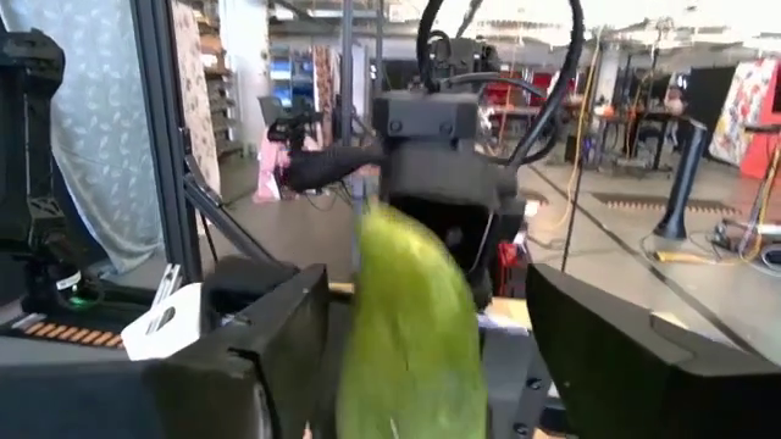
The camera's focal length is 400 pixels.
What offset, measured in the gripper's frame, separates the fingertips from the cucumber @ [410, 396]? 0.6 centimetres to the left, 1.2 centimetres down, 2.7 centimetres back
